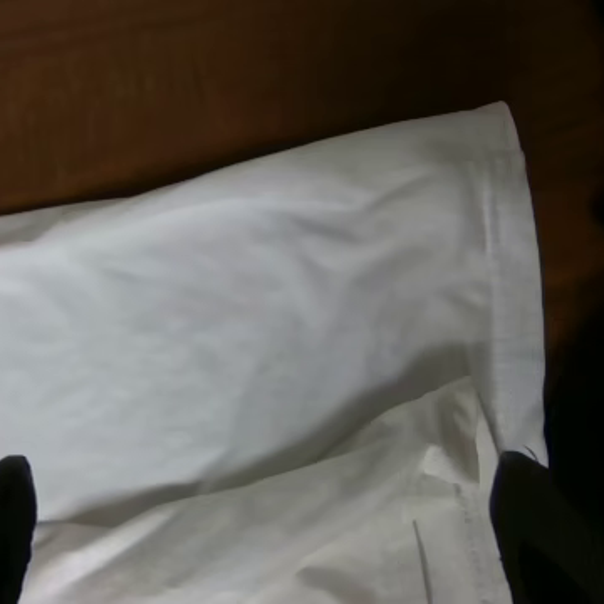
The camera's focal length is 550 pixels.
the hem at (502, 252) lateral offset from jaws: right by 0.10 m
